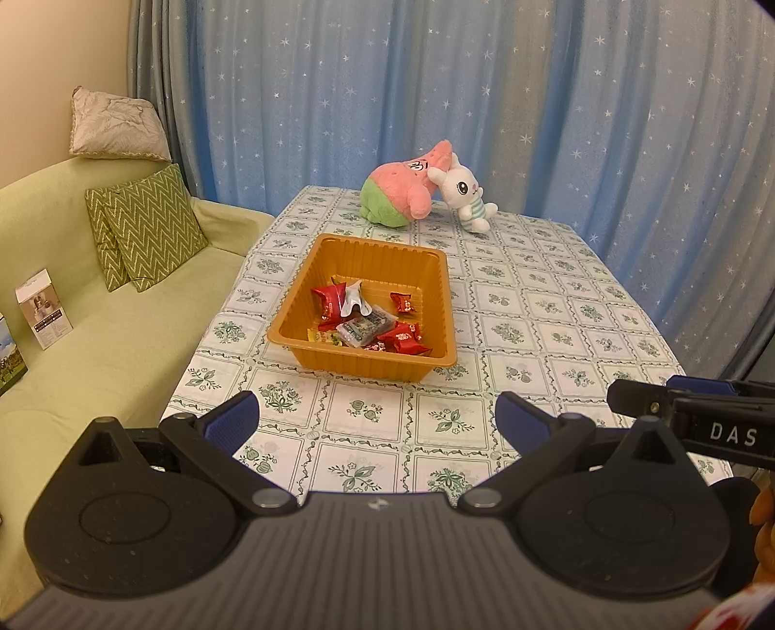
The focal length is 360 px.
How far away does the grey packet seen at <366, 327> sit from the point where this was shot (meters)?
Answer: 0.485 meters
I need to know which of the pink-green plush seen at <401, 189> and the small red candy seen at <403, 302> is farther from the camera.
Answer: The pink-green plush
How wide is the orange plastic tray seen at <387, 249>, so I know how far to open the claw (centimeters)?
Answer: 21.5 centimeters
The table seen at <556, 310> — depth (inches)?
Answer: 23.7 inches
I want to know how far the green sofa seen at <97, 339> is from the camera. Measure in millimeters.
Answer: 844 millimeters
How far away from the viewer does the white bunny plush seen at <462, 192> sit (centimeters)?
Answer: 75.4 centimeters
